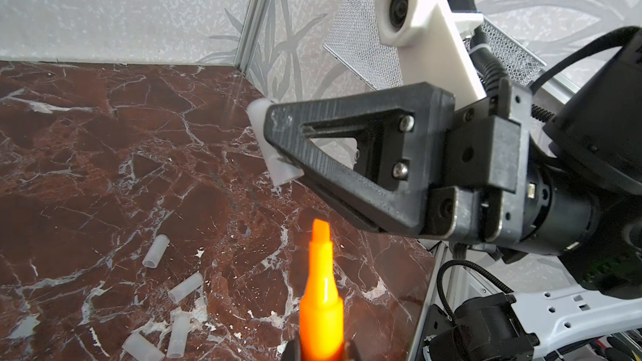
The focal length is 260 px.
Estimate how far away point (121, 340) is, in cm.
25.3
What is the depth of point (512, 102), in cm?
10.7
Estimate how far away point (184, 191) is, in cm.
39.3
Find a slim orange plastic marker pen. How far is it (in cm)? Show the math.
Pixel: (320, 312)
Edges: (299, 330), (343, 330)
Span in pixels = 343 - 299 = 44 px
Actual span: about 1.3 cm
Depth = focal length * actual span / span in pixels = 260 * 1.3 / 44 = 7.7 cm
